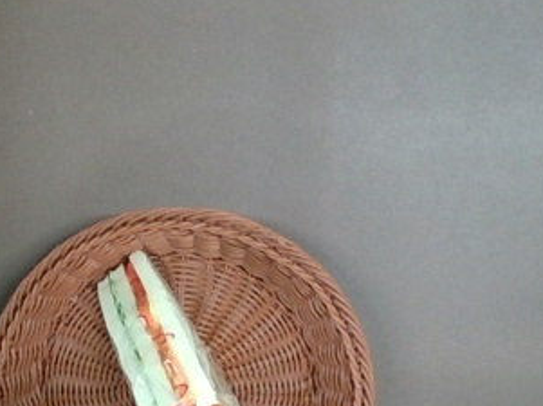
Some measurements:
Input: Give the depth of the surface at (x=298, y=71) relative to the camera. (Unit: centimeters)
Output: 56.2cm
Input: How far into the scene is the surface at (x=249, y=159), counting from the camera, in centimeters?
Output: 56.0cm
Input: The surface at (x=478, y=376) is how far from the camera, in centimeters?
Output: 58.8cm
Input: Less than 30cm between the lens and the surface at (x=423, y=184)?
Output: no
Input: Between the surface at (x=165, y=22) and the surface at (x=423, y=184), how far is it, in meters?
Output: 0.236m
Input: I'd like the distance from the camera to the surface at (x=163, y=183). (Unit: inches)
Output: 21.7in
